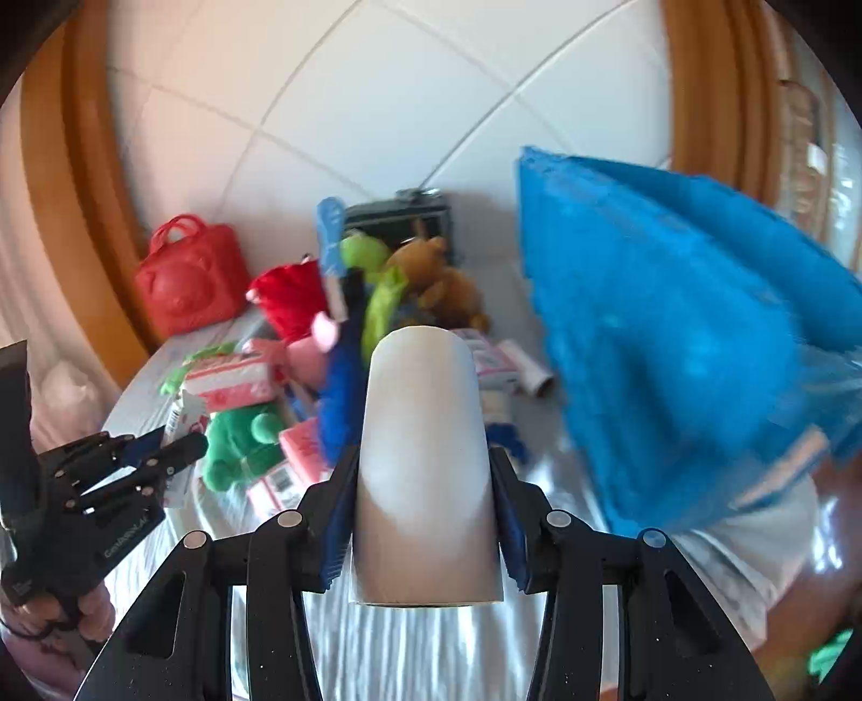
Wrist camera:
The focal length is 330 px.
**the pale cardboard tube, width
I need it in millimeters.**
41 mm

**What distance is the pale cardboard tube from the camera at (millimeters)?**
95 mm

